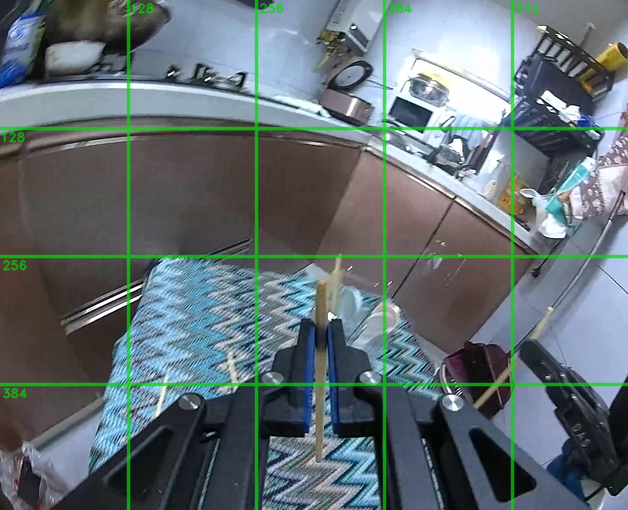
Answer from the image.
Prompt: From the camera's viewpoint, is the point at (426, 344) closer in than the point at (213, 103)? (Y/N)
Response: N

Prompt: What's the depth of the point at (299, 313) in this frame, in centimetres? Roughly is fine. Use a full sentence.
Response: The point at (299, 313) has a depth from the camera of 53 cm.

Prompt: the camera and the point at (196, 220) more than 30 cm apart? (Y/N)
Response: Y

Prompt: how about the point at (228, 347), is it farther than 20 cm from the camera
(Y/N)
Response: Y

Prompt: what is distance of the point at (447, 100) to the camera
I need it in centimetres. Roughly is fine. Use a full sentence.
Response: In this image, the depth of the point at (447, 100) is roughly 133 cm.

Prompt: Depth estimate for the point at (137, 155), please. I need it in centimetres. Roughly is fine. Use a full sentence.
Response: The point at (137, 155) is at a depth of 32 cm.

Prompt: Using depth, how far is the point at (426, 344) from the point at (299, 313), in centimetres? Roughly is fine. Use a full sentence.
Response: Measured point to point, the point at (426, 344) and the point at (299, 313) are 96 cm apart.

